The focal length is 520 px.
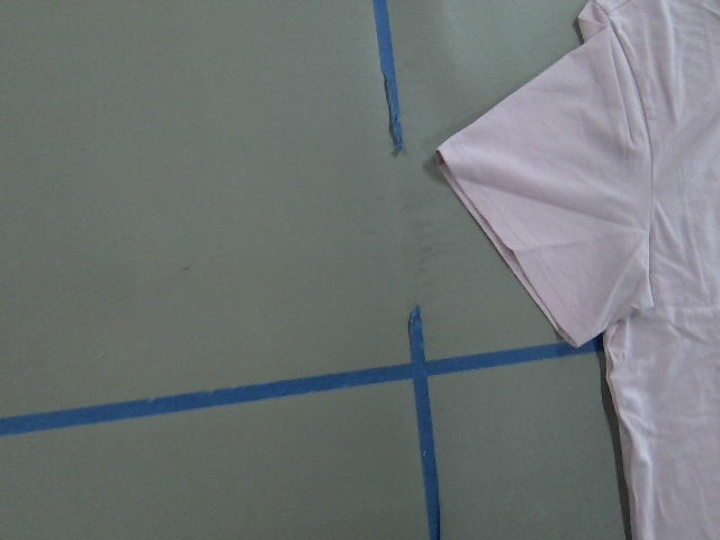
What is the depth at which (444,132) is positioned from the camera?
36.7 centimetres

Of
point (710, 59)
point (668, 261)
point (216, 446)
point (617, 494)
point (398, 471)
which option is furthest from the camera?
point (710, 59)

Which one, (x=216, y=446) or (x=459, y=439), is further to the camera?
(x=459, y=439)

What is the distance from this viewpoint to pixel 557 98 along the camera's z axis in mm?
387

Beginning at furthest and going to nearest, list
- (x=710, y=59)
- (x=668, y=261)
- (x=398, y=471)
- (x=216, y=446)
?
1. (x=710, y=59)
2. (x=668, y=261)
3. (x=398, y=471)
4. (x=216, y=446)

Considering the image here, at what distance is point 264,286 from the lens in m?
0.331

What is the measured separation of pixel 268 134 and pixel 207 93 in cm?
4.6

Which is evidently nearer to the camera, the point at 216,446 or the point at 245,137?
the point at 216,446

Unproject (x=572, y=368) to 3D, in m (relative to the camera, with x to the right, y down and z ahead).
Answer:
(0.149, 0.067, 0.369)

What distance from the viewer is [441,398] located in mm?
348

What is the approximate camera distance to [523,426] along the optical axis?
357 millimetres

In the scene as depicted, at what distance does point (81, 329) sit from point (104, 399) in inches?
1.72

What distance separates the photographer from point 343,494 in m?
0.329

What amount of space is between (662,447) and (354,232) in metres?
0.270

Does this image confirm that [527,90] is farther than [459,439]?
Yes

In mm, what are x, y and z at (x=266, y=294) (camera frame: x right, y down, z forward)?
(-60, 13, 331)

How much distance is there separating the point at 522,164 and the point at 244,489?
0.941ft

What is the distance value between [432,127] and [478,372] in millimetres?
172

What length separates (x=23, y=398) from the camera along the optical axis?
298mm

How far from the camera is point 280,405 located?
1.072 ft

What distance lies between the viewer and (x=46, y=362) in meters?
0.303

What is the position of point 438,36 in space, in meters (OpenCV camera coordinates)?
(0.055, -0.168, 0.373)

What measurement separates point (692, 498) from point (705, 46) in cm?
35.1
